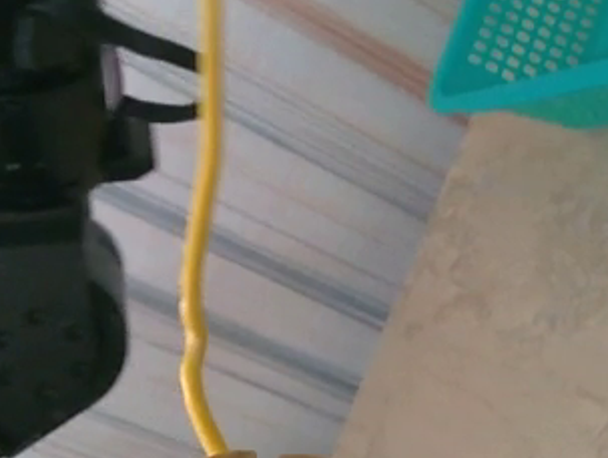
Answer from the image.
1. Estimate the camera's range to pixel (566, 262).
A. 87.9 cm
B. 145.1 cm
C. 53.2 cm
C
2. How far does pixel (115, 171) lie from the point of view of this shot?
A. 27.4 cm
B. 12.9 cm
A
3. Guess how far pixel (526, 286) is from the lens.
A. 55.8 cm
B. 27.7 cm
A
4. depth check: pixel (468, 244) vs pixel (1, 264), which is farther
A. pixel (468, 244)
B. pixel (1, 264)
A
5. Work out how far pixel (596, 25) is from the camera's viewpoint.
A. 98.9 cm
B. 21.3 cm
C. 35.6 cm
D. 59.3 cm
D
